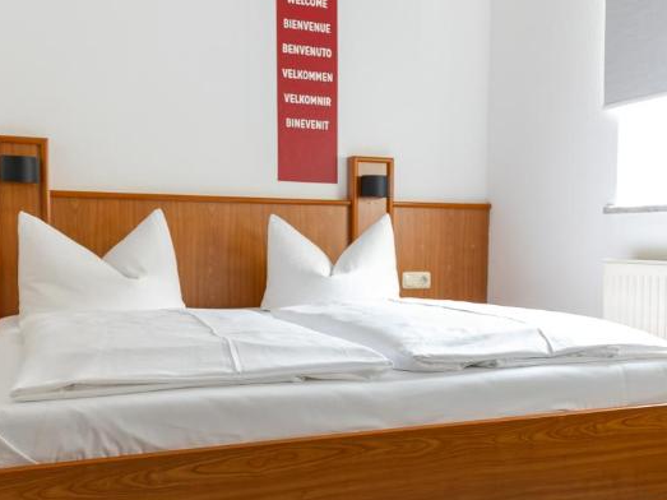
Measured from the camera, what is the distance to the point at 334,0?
4059mm

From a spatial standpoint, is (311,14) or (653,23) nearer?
(653,23)

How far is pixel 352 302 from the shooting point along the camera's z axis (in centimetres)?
287

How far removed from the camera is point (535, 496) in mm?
1913

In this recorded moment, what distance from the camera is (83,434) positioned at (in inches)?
63.1

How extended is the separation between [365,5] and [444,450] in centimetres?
288

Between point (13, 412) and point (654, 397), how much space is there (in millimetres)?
1564

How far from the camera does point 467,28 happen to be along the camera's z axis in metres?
4.37

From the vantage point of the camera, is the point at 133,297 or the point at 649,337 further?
the point at 133,297

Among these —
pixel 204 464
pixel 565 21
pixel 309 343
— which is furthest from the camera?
pixel 565 21

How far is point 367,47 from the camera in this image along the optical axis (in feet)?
13.5

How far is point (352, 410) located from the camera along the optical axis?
5.88 ft

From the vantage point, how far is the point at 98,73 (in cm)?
371

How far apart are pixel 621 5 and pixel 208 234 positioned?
2.14 m

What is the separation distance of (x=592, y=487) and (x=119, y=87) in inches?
109

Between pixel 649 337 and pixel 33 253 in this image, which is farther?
pixel 33 253

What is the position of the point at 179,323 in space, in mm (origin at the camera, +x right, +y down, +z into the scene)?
(-426, 208, 2250)

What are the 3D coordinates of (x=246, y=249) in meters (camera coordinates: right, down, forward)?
(-0.41, 0.00, 3.90)

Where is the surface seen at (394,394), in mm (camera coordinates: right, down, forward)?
(146, 343, 1831)

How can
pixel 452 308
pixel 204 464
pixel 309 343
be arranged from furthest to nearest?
pixel 452 308 → pixel 309 343 → pixel 204 464

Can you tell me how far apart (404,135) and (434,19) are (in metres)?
0.66

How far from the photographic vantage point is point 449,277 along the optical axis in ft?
14.2

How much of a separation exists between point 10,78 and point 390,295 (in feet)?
6.26
